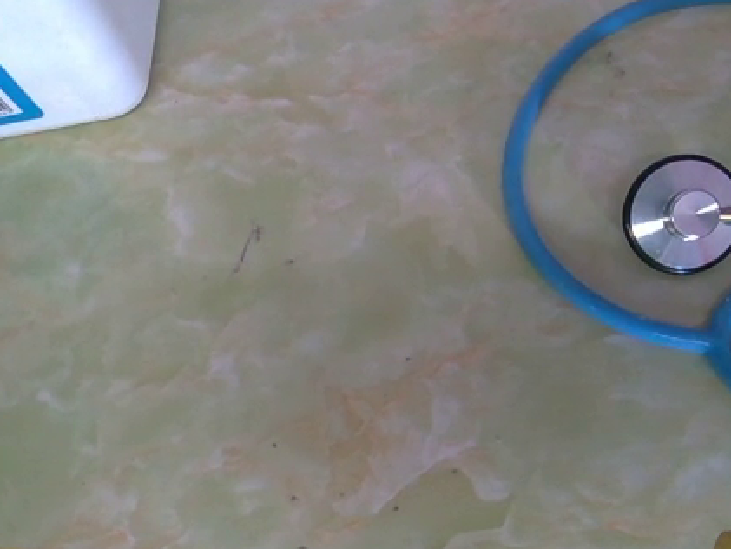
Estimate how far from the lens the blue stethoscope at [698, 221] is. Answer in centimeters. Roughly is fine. about 26 cm
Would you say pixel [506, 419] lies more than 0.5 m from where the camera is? no
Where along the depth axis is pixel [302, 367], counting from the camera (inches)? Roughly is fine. about 11 in
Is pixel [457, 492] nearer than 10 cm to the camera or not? no
